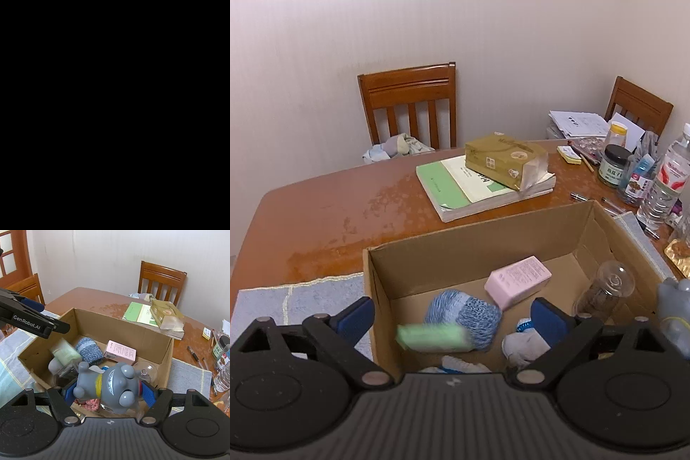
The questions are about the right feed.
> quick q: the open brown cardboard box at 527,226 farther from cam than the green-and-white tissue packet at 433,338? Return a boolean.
True
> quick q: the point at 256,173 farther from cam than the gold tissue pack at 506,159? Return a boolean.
True
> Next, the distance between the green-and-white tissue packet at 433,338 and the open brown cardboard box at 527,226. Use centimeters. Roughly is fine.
The distance is about 16 centimeters.
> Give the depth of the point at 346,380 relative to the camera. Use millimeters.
Looks like 59 millimeters.
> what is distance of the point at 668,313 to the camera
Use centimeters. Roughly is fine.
That's 13 centimeters.
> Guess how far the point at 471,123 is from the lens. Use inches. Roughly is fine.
Depth: 45 inches.
